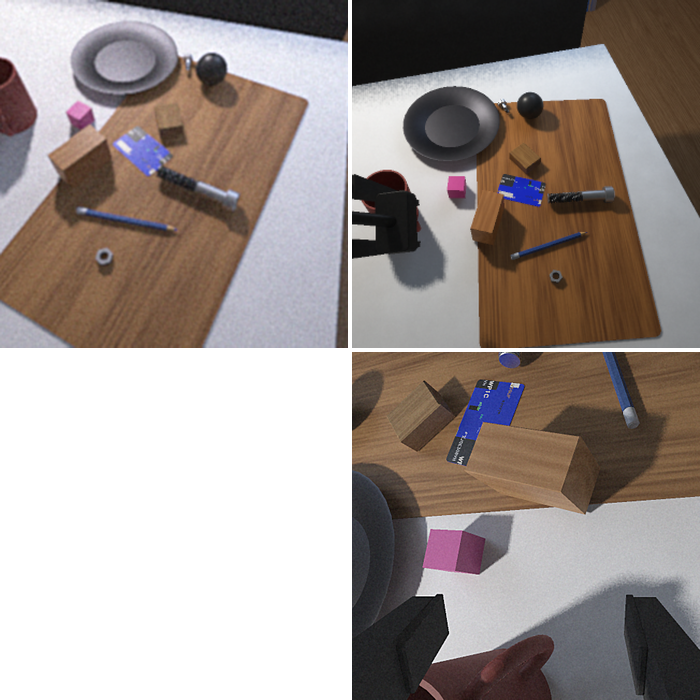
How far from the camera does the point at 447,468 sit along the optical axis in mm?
314

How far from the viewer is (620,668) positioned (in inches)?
8.17

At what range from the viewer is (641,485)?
22.6cm

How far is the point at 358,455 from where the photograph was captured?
0.374 m

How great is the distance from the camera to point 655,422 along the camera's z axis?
232 mm

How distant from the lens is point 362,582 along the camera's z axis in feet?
1.053

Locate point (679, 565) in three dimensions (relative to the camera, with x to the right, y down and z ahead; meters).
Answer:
(0.102, 0.026, 0.204)

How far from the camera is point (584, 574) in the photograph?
0.765 feet

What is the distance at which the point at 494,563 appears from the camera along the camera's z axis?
27.0 centimetres

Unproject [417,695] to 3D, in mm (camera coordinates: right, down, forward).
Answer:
(-66, 105, 214)

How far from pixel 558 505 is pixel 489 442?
0.217 ft

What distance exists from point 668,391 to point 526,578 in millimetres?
180

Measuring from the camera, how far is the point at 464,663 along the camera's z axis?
0.630 ft

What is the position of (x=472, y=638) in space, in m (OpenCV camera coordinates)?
(-0.041, 0.088, 0.263)
